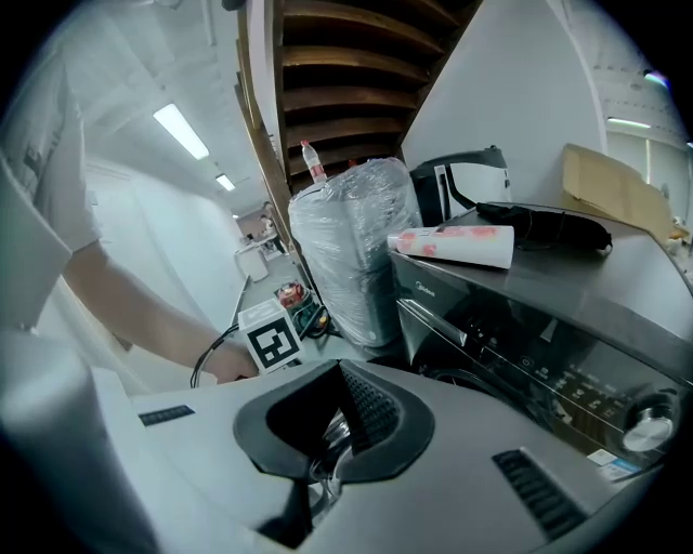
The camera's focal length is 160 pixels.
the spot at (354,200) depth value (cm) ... 56.9
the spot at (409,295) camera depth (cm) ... 33.0
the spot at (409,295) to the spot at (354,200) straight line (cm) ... 41.3
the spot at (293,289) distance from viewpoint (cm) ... 136.5
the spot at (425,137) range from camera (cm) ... 115.6
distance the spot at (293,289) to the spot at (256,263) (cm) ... 270.5
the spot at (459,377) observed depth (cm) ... 26.7
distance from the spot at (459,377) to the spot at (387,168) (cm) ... 72.8
